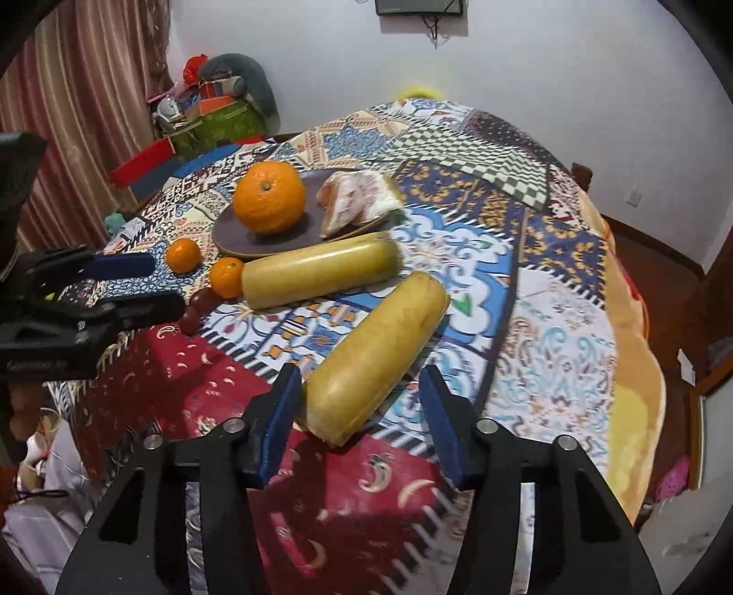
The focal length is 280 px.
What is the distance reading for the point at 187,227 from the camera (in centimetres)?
28.6

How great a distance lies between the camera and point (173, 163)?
90.9 centimetres

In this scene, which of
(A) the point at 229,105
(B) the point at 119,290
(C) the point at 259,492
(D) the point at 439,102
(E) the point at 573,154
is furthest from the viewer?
(A) the point at 229,105

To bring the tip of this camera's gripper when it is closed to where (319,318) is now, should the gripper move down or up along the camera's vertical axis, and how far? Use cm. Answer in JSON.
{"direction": "up", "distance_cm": 2.7}

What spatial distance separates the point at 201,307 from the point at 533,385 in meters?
0.243

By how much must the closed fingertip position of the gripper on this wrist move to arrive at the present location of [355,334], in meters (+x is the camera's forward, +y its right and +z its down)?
(0.008, -0.002, -0.022)

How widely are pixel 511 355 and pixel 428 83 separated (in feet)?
4.653

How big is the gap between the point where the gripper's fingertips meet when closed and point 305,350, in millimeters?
52

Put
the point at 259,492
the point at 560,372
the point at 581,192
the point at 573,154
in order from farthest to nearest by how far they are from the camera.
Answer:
the point at 573,154
the point at 581,192
the point at 560,372
the point at 259,492

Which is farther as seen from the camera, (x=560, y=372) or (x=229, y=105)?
(x=229, y=105)

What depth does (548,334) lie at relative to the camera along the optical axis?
167 millimetres

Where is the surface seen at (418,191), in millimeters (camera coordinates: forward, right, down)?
(290, 67, -123)

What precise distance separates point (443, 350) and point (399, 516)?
96 millimetres

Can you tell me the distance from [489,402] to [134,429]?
218 mm

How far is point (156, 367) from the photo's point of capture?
158 millimetres

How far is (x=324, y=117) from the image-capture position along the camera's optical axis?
4.499ft

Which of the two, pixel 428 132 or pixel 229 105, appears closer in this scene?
pixel 428 132

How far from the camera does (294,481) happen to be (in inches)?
4.50

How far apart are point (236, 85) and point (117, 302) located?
5.697ft

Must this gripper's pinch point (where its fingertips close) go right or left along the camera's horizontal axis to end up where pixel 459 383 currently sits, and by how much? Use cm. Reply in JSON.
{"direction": "right", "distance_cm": 5.6}

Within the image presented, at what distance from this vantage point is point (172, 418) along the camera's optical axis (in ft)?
0.430

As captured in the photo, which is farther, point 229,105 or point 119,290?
point 229,105

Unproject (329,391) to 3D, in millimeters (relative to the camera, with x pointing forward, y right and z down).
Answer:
(119, -13, 38)

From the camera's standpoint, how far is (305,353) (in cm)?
16.8

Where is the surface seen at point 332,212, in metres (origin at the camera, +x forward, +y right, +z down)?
(0.225, -0.021, -0.076)

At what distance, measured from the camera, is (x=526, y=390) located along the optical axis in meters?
0.148

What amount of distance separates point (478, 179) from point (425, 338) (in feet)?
0.867
